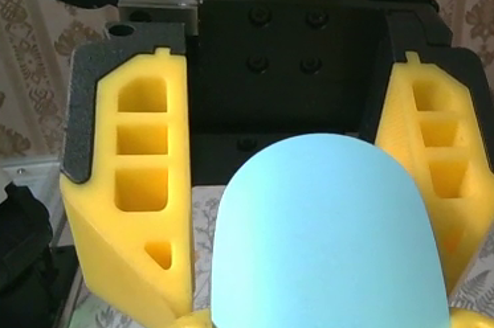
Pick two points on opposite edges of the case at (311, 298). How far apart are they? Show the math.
Real span ~ 3.9 cm
Endpoints: (211, 298), (446, 298)
Span in pixels = 446 - 211 = 235 px
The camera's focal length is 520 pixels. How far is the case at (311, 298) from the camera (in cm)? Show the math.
Distance = focal length * real span / span in pixels = 520 * 3.9 / 235 = 8.6 cm
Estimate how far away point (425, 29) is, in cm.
14.5
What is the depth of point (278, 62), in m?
0.15
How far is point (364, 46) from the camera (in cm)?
15.4
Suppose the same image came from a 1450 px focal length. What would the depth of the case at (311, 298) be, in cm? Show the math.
Distance = focal length * real span / span in pixels = 1450 * 3.9 / 235 = 24.1 cm
